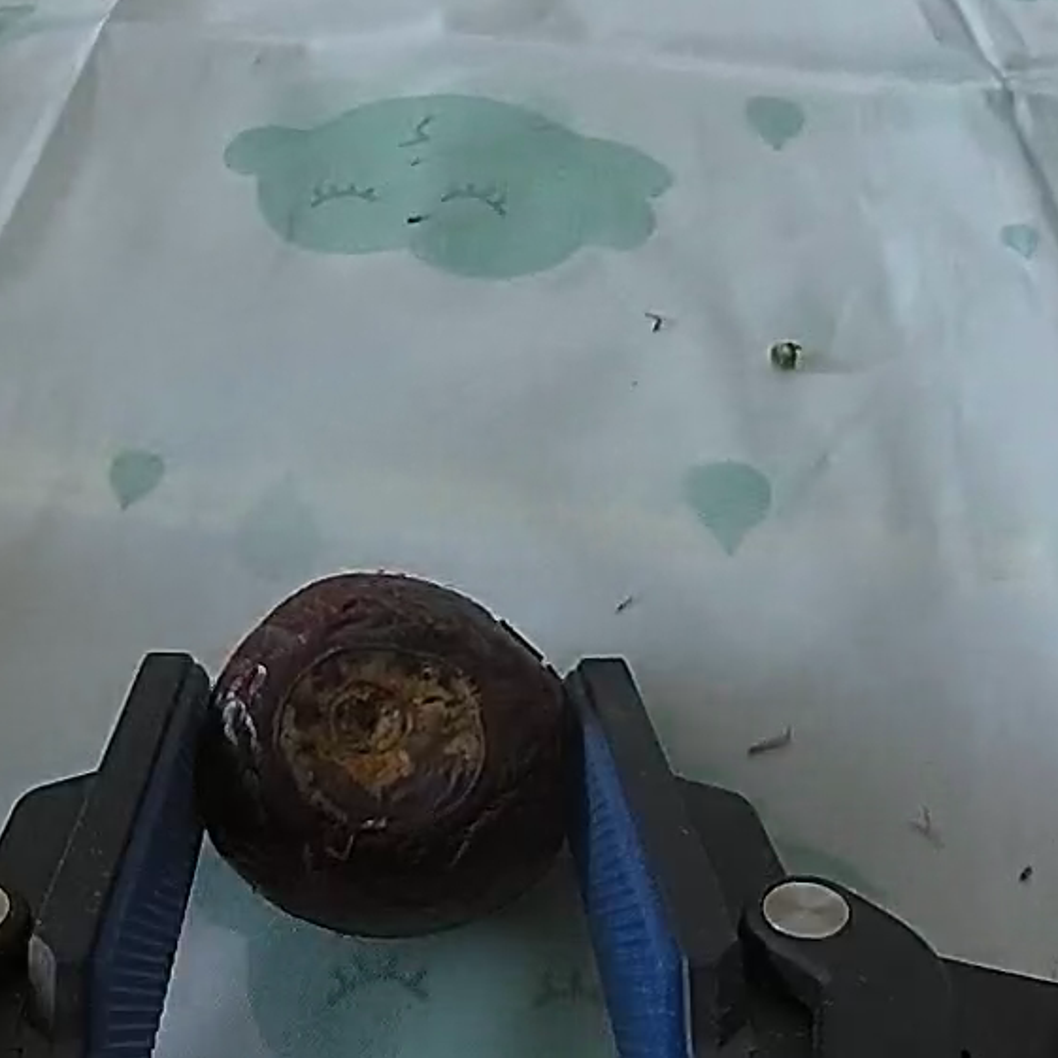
open gripper how much for the dark wrinkled fruit at pixel (x=389, y=755) (centimetres)?
=> Roughly 3.4 cm.
i need the depth for the dark wrinkled fruit at pixel (x=389, y=755)
(Unit: centimetres)
=> Roughly 10.4 cm.
